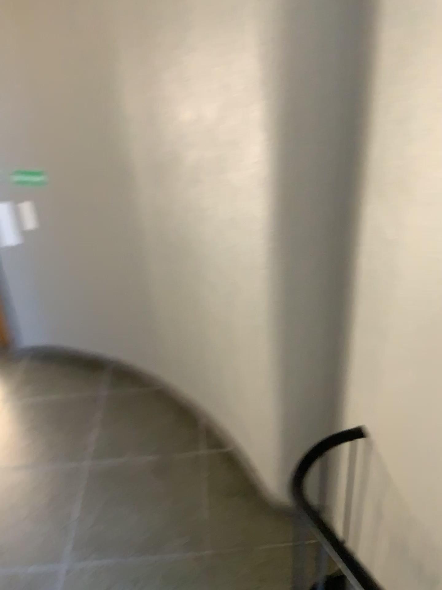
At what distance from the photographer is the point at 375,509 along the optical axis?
1.82 m

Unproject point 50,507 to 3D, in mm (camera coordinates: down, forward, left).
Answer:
(1226, 2773, 952)

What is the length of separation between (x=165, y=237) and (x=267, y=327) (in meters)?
1.00

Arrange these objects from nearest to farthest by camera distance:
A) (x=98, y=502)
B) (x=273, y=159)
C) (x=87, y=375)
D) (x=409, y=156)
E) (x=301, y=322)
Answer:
(x=409, y=156), (x=273, y=159), (x=301, y=322), (x=98, y=502), (x=87, y=375)

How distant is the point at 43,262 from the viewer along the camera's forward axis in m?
3.83

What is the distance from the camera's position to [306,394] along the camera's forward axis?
232 centimetres

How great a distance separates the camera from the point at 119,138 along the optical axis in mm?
2910

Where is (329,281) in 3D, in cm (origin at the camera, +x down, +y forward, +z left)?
(-3, 205, -45)

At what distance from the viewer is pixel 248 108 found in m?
1.93

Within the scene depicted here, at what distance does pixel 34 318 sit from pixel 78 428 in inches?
46.6

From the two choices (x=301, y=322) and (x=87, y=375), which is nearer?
(x=301, y=322)

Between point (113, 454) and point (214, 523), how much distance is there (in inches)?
32.7

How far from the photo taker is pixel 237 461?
2975 mm

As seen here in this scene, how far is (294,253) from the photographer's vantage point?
6.65ft

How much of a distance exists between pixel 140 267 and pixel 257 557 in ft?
6.03

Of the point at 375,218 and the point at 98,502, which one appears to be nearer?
the point at 375,218

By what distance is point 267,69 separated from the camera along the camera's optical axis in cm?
178

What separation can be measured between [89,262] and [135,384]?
3.21ft

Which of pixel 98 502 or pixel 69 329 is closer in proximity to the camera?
pixel 98 502

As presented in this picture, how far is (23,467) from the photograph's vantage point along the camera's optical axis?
305cm

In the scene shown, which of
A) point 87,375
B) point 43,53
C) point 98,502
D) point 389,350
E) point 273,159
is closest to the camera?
point 389,350

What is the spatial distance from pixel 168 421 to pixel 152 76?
216 cm

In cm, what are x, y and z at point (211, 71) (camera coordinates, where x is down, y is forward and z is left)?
(-93, 211, 4)
